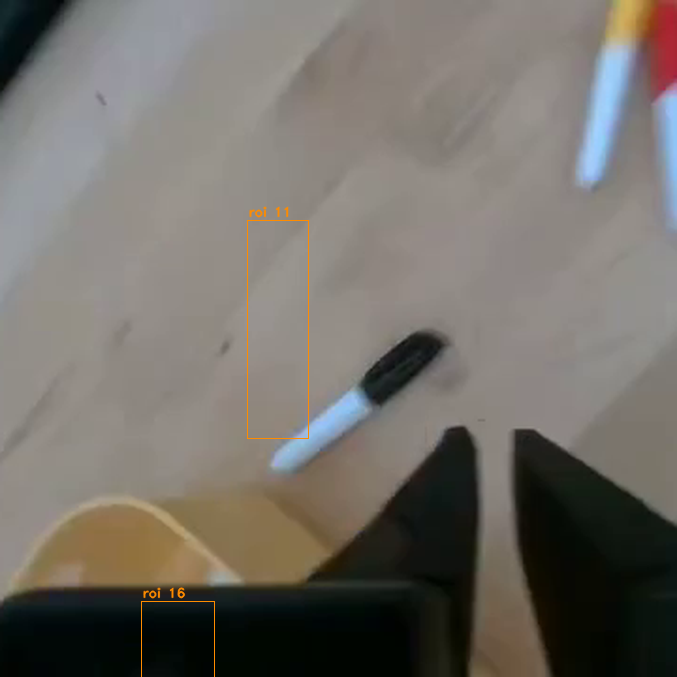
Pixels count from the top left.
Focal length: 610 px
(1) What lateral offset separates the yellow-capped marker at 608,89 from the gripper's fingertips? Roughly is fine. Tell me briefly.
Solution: Something like 58mm to the right.
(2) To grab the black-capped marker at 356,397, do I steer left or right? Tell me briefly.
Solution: Going by the photo, left.
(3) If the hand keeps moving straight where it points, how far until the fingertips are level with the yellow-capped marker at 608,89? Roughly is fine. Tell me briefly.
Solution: About 157mm along the axis.
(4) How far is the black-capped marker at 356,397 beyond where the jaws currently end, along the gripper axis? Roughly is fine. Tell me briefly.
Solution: I'd say 124mm.
